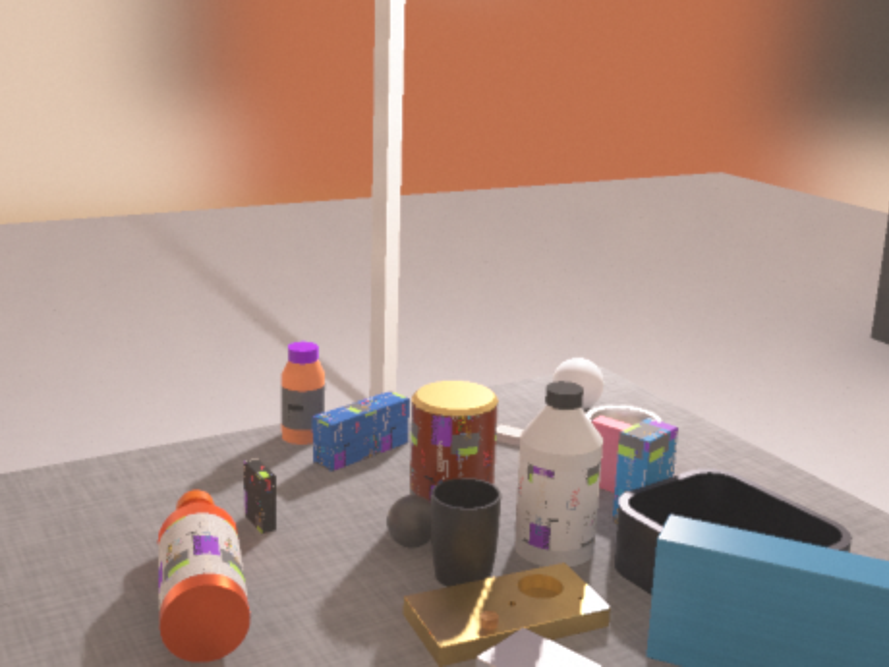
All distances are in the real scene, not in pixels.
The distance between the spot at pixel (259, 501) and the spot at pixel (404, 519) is 12 centimeters.
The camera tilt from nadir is 72 degrees.
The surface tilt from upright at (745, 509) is 0 degrees.
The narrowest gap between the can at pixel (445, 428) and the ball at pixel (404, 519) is 1 centimeter.
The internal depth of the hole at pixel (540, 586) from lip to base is 1 centimeter.
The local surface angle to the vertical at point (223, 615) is 0 degrees.
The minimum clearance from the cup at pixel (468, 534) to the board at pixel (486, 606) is 1 centimeter.
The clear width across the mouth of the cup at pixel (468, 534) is 5 centimeters.
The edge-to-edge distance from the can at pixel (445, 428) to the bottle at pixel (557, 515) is 4 centimeters.
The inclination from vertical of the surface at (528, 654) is 90 degrees.
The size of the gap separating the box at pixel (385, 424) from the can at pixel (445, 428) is 9 centimeters.
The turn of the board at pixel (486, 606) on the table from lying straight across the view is 23 degrees.
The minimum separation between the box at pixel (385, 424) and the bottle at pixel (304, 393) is 4 centimeters.
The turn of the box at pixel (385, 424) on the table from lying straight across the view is 45 degrees.
